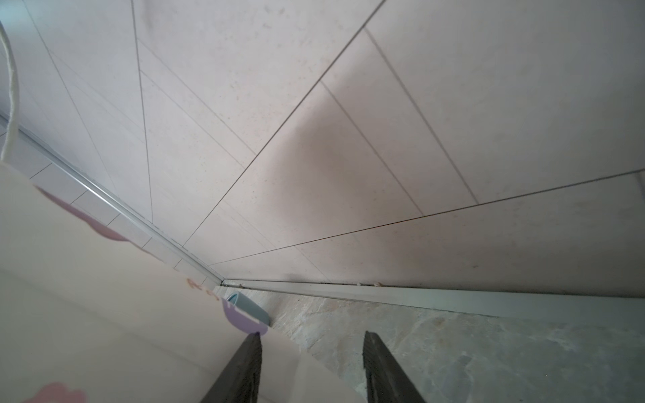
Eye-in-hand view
Q: What's the z-distance of pixel (466, 323) from the camera?
A: About 176 millimetres.
Q: how far between pixel (551, 372) and pixel (406, 289)
A: About 128 millimetres.
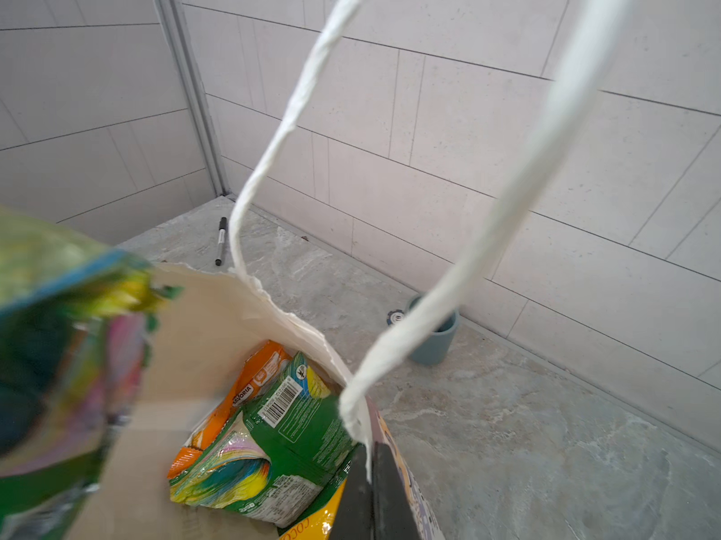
Q: What's the z-distance of pixel (600, 504) from the camera?
A: About 324 millimetres.
Q: how far between pixel (681, 393) and pixel (549, 411)
A: About 177 millimetres.
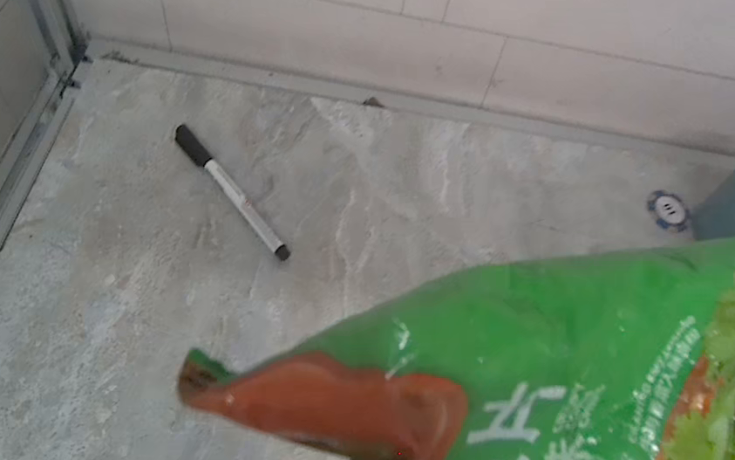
Q: What's the z-distance of pixel (64, 372) from the camera?
A: About 400 millimetres.
Q: how far between pixel (352, 41) and pixel (688, 423)
A: About 477 millimetres.
